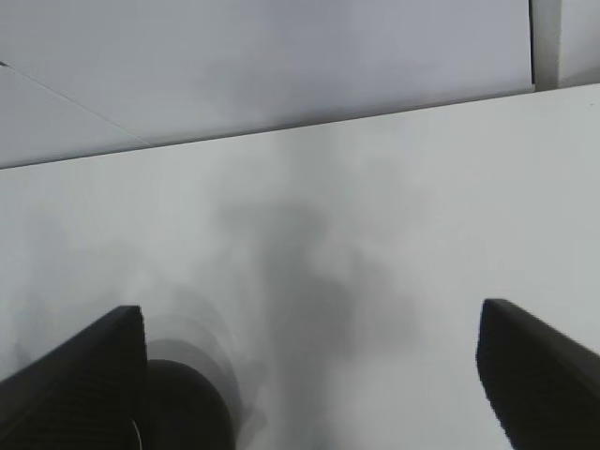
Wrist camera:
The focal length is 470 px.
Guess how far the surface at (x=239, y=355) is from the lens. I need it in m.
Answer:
The surface at (x=239, y=355) has a depth from the camera of 0.404 m.
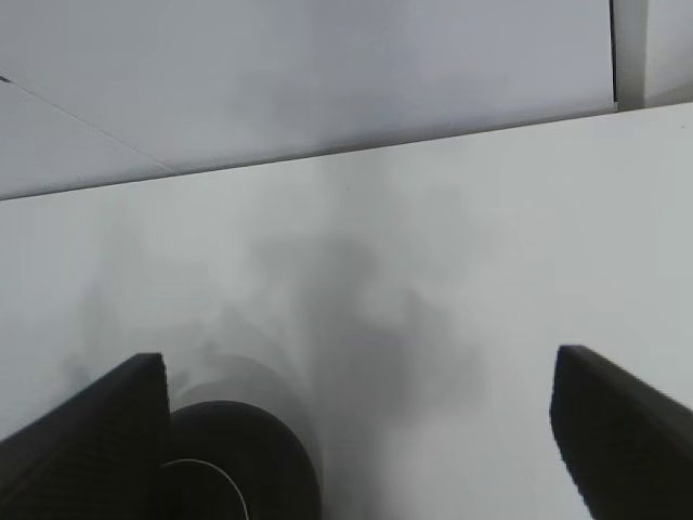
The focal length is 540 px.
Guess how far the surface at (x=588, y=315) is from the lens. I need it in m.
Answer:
The surface at (x=588, y=315) has a depth from the camera of 0.340 m.
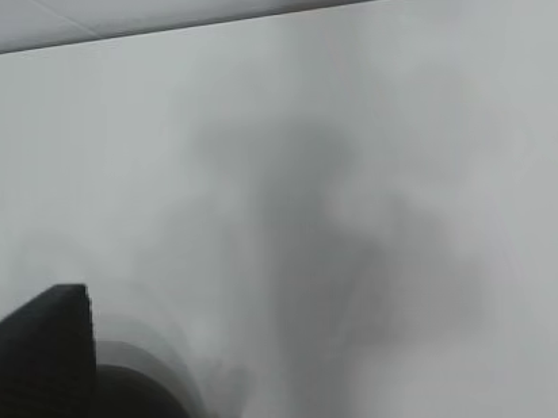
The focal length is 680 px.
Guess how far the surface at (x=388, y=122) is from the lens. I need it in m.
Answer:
The surface at (x=388, y=122) has a depth from the camera of 0.399 m.
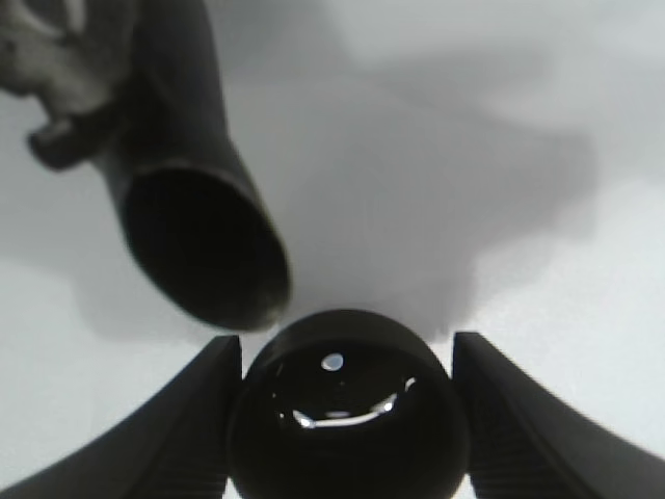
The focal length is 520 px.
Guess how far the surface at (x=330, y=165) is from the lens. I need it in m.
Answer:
The surface at (x=330, y=165) has a depth from the camera of 0.141 m.
